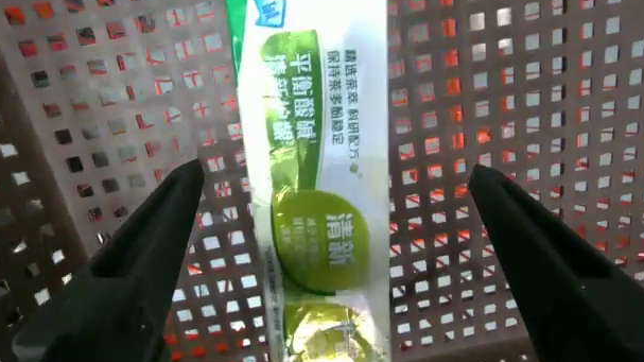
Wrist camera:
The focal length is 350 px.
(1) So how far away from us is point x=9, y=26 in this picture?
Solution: I'd say 0.128 m.
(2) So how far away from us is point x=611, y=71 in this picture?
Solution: I'd say 0.152 m.
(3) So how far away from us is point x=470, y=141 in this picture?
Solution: I'd say 0.156 m.
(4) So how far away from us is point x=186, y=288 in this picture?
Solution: I'd say 0.166 m.
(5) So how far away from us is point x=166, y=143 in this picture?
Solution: I'd say 0.145 m.
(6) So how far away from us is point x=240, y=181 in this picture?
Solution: I'd say 0.150 m.
